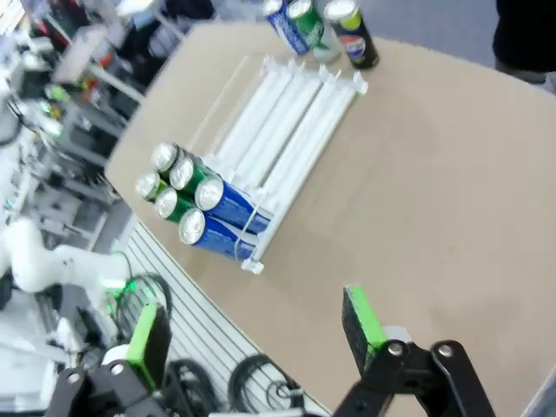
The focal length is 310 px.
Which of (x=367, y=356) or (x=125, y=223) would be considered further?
(x=125, y=223)

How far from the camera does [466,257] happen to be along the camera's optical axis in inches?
14.47

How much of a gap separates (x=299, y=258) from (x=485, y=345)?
12.09 inches

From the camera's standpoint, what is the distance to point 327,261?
1.537ft

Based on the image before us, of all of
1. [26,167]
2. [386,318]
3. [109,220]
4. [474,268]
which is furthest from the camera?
[109,220]

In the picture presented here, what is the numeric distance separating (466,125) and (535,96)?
142 millimetres

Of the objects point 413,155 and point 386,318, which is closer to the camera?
point 386,318

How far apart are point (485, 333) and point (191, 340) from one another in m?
0.667

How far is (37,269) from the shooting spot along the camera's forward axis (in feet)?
2.088

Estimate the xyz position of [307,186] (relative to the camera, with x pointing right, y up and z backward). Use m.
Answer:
(0.047, 0.050, -0.523)

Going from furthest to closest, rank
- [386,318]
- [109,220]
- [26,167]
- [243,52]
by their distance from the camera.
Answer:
[109,220], [26,167], [243,52], [386,318]

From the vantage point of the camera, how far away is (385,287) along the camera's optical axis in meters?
0.414

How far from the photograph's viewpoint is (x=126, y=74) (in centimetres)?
254.9

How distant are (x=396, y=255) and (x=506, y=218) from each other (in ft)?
0.547

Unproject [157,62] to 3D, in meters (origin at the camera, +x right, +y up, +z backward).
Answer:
(-1.038, 1.315, -2.352)

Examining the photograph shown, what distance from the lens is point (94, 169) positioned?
250.4 cm

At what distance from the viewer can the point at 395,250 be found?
16.58 inches

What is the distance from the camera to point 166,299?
0.819 metres

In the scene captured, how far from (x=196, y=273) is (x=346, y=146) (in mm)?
365

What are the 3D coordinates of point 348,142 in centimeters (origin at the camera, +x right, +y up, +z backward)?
(11.6, 12.4, -50.7)

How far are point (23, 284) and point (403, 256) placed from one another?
0.852 m

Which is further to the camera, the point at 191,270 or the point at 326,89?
the point at 191,270

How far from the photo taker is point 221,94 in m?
0.713
